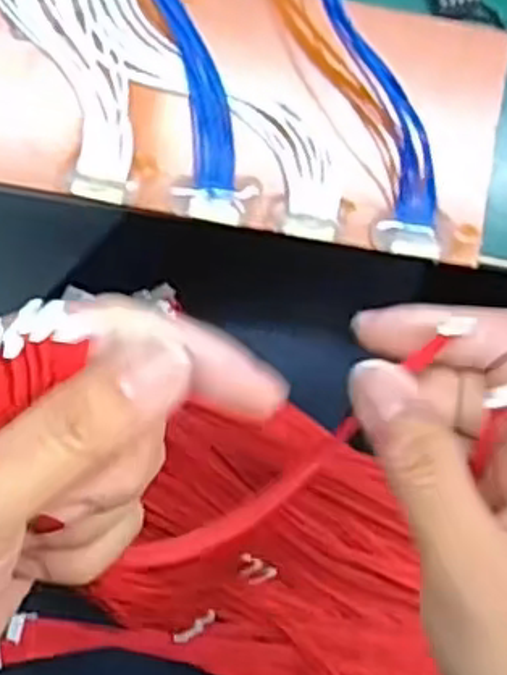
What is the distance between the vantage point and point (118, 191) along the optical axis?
26.4 centimetres

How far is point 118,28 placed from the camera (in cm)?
26.2

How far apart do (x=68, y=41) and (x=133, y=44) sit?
1.9 centimetres

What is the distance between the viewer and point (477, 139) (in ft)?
0.934

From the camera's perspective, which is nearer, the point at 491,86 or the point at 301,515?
the point at 491,86

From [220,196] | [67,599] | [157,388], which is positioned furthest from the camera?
[67,599]

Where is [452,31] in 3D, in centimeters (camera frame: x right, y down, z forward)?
(6.2, -9.5, 28.6)

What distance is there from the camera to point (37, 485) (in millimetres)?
220

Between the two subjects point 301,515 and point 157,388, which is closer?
point 157,388

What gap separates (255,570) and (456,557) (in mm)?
159

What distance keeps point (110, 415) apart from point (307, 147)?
0.102 metres

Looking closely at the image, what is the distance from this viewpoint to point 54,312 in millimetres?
225

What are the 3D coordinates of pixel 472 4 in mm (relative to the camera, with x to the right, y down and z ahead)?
(67, -103, 284)

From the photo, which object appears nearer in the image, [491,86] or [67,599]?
[491,86]

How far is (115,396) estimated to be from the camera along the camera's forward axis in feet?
0.734

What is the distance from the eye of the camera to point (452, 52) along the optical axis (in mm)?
287

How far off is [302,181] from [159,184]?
4.2 centimetres

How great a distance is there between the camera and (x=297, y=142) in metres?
0.272

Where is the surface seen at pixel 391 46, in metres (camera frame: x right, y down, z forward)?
(0.044, -0.093, 0.292)

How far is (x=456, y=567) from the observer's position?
9.90 inches

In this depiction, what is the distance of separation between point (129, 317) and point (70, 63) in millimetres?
84

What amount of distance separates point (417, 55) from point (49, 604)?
0.258m

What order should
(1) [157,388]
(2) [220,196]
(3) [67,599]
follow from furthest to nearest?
(3) [67,599]
(2) [220,196]
(1) [157,388]
